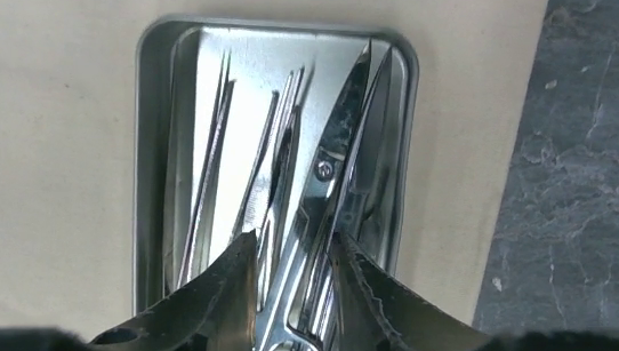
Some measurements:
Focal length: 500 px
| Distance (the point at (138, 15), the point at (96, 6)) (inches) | 0.6 |
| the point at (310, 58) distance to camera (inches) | 6.9 |
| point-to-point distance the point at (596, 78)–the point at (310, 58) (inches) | 3.9 |
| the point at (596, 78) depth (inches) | 6.7 |
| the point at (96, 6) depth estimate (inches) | 7.1 |
